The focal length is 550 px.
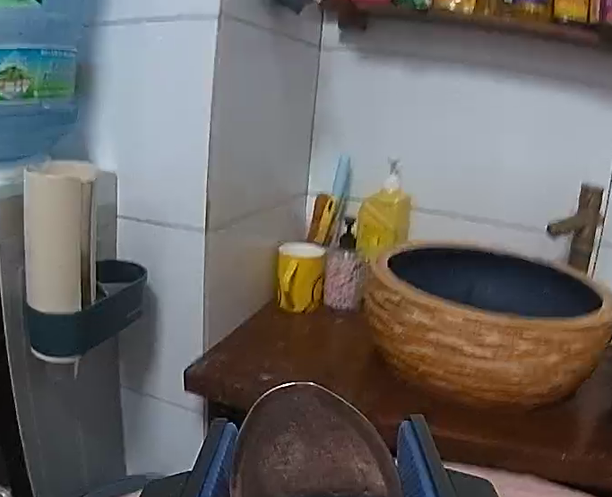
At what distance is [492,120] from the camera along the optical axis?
3.151 ft

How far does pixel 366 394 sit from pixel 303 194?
49.4 centimetres

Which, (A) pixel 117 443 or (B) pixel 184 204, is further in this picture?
(A) pixel 117 443

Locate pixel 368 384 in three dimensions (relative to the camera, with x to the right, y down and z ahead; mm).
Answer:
(86, 186, 736)

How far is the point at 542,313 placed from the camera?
845 millimetres

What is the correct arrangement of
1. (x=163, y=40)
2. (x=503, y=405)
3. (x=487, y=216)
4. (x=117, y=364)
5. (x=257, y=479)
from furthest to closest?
1. (x=487, y=216)
2. (x=117, y=364)
3. (x=163, y=40)
4. (x=503, y=405)
5. (x=257, y=479)

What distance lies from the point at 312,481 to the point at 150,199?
723 mm

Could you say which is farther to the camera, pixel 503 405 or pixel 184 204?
pixel 184 204

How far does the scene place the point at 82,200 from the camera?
57.8cm

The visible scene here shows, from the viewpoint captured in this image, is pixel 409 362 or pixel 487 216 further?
pixel 487 216

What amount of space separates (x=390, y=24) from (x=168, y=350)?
28.10 inches

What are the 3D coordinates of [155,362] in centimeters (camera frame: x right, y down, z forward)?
(-24.1, 17.8, 84.0)

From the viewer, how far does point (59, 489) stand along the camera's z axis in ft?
2.420

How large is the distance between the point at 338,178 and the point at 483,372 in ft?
1.718

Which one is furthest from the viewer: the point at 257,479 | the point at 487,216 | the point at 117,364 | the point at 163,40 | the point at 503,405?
the point at 487,216

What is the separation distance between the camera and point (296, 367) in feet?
2.519

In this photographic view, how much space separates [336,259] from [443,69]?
1.347 feet

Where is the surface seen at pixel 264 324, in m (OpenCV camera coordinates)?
(-0.069, 0.127, 0.911)

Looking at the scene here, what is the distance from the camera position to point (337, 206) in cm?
103.4

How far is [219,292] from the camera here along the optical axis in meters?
0.819

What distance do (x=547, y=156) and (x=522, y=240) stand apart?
0.549ft

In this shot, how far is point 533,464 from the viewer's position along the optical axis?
58.5 cm

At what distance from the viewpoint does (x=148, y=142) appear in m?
0.755
